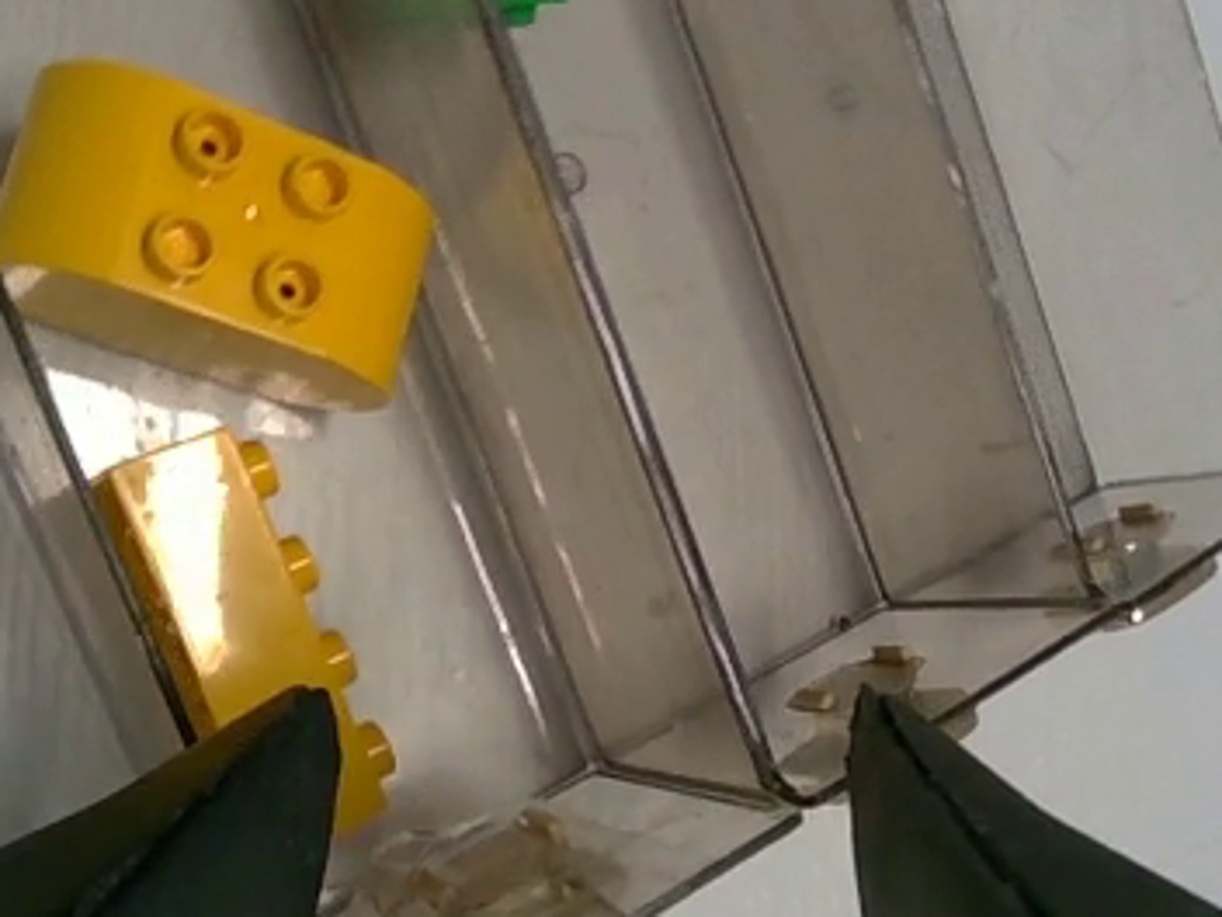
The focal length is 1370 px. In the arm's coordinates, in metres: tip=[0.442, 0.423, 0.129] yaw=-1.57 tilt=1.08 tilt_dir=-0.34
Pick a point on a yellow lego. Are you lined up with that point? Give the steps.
Yellow lego: at (171, 224)
Going straight down, the gripper lands at: (352, 716)
Offset right in the picture ≈ -0.033 m
Offset up in the picture ≈ 0.068 m
Picture right, in the arm's axes = (cos(yaw), sin(yaw)) = (cos(-1.57), sin(-1.57)) = (0.001, -1.000)
Picture up, in the arm's axes = (-sin(yaw), cos(yaw)) = (1.000, 0.001)
Move = offset right × picture right + offset up × picture up = -0.033 × (0.001, -1.000) + 0.068 × (1.000, 0.001) = (0.068, 0.033) m
Target = tip + move = (0.442, 0.423) + (0.068, 0.033) = (0.510, 0.456) m
Distance to move = √(0.068² + 0.033²) = 0.076 m
Lined up (within 0.02 m)? 0.076 ≥ 0.02, so no
